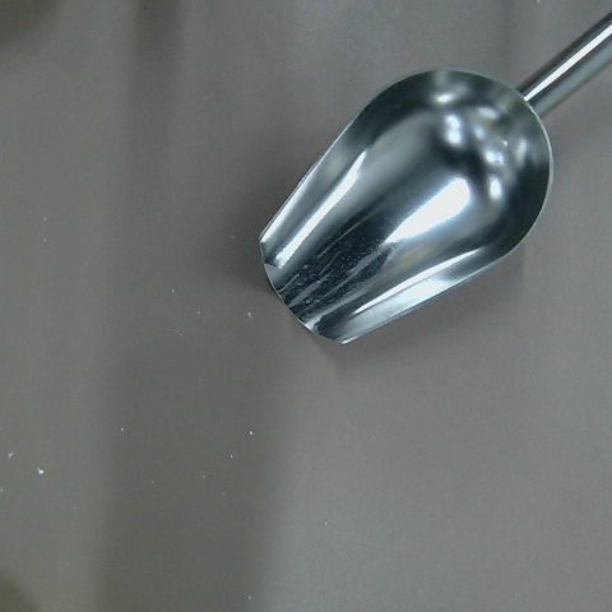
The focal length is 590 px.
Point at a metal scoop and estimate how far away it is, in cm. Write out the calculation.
Pixel: (434, 181)
Opposite edges: (410, 77), (541, 208)
Size in pixels = √((541 − 410)² + (208 − 77)²) = 185 px
Actual size ≈ 8.5 cm
Distance from the camera = focal length × actual size / size in pixels = 590 × 8.5 / 185 = 27.1 cm
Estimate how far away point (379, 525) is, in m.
0.307
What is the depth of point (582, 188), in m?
0.304
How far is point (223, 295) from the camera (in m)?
0.317
